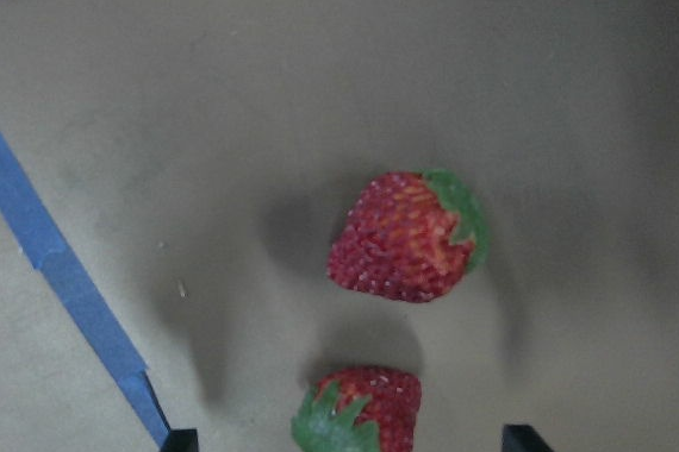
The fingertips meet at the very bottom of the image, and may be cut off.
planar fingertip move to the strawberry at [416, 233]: 13 millimetres to the right; 64 millimetres up
